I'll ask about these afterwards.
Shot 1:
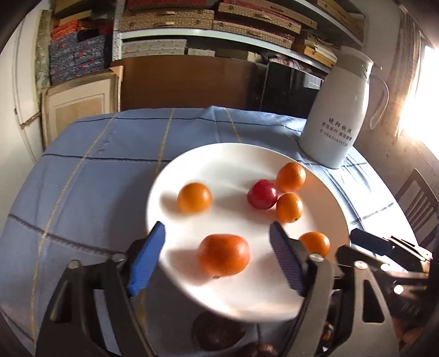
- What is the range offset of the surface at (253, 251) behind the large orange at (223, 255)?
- by 5.1 cm
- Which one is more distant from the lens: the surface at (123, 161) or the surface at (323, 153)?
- The surface at (323, 153) sits farther back.
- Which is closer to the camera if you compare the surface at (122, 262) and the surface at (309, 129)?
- Looks like the surface at (122, 262).
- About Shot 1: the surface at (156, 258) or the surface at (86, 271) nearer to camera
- The surface at (86, 271) is closer to the camera.
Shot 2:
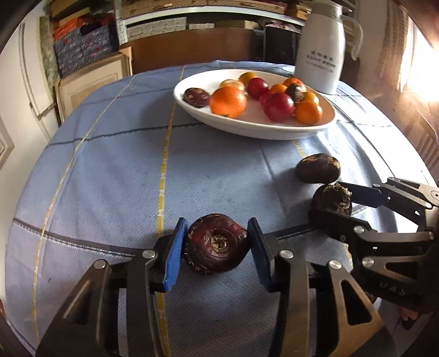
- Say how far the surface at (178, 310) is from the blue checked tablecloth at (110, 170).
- approx 16.0 cm
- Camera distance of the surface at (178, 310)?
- It's roughly 8.7 cm from the lens.
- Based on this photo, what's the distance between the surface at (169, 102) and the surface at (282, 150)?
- roughly 21.0 cm
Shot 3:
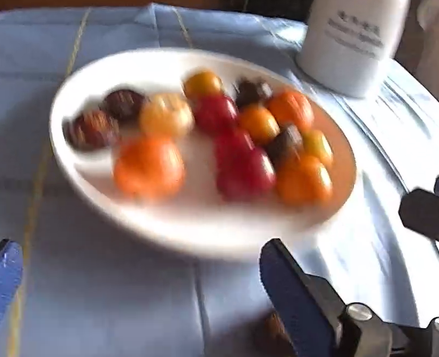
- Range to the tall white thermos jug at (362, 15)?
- Around 37.5 cm.
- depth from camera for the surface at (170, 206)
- Approximately 22.6 cm.
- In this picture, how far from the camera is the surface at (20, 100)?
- It's 27.8 cm away.
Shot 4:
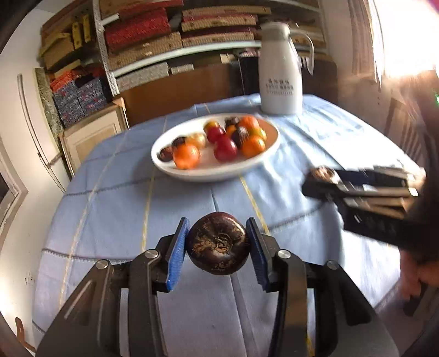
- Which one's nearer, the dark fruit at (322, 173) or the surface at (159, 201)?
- The dark fruit at (322, 173) is nearer the lens.
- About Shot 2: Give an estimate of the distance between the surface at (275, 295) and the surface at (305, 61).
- That's roughly 50.0 cm.
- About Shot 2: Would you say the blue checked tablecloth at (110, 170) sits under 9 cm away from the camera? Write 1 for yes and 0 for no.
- 0
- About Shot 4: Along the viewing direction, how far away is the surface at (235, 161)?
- The surface at (235, 161) sits about 29.1 cm away.
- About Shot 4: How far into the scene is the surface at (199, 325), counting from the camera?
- 11.6 cm, roughly.
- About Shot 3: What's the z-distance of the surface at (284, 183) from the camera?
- The camera is 24.3 cm from the surface at (284, 183).
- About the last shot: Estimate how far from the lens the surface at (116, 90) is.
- 94.7 cm.
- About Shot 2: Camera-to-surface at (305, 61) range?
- I'd say 32.2 cm.
